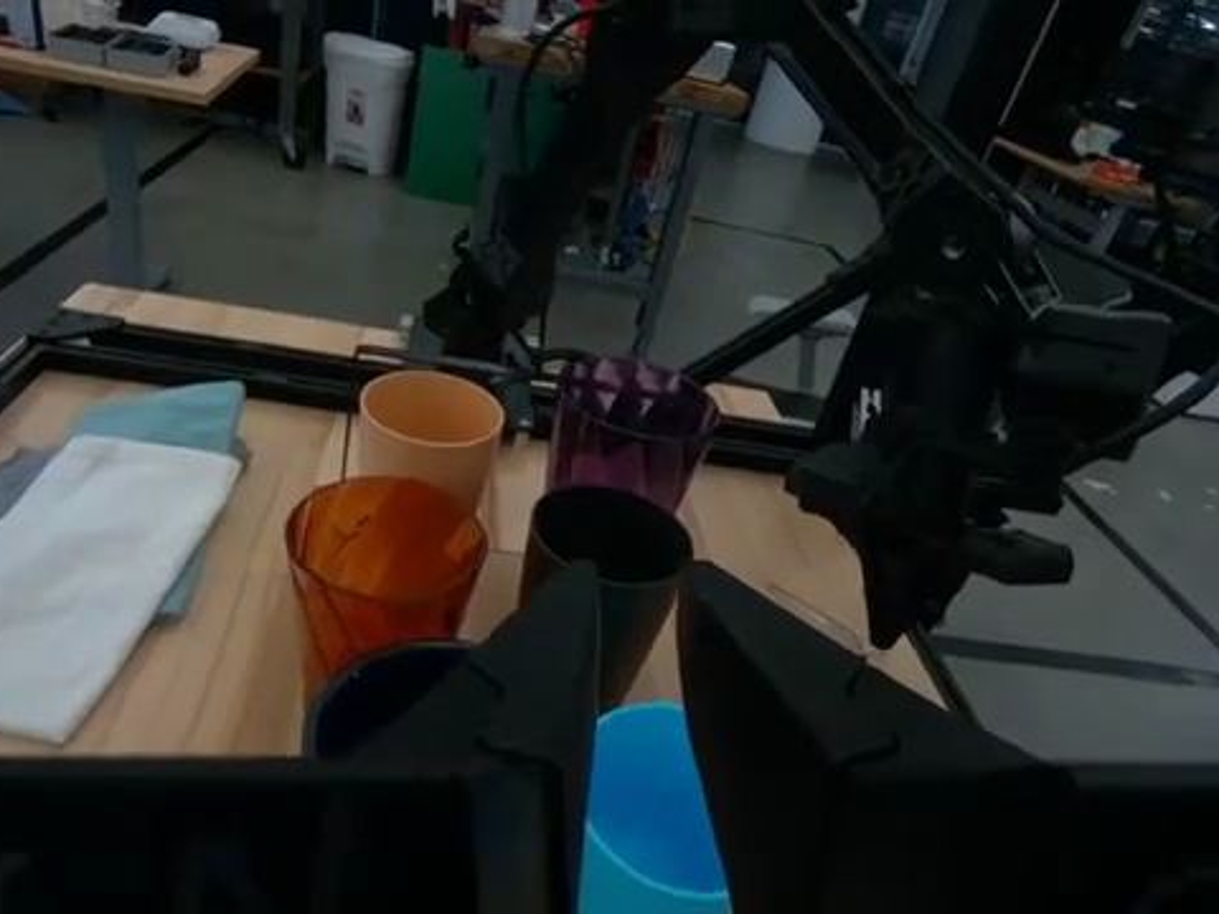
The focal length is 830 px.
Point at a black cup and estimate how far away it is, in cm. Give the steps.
Position in the image: (387, 681)
Opposite edges: (302, 747), (436, 643)
Apparent size = √((436 - 302)² + (747 - 643)²) = 170 px
Actual size ≈ 6.9 cm
Distance = focal length · actual size / apparent size = 830 · 6.9 / 170 = 33.7 cm
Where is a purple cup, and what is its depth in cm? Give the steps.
Position in the image: (641, 392)
Opposite edges: (557, 418), (708, 444)
Apparent size = √((708 - 557)² + (444 - 418)²) = 153 px
Actual size ≈ 8.1 cm
Distance = focal length · actual size / apparent size = 830 · 8.1 / 153 = 43.9 cm
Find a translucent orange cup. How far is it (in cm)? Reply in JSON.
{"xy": [382, 534], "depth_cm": 41.9}
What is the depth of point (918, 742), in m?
0.062
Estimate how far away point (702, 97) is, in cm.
223.5
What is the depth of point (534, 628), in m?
0.082
